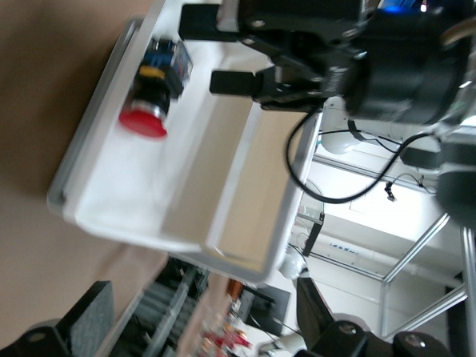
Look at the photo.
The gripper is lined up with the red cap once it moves 6cm left and 9cm up.
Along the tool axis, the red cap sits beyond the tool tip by 9cm.
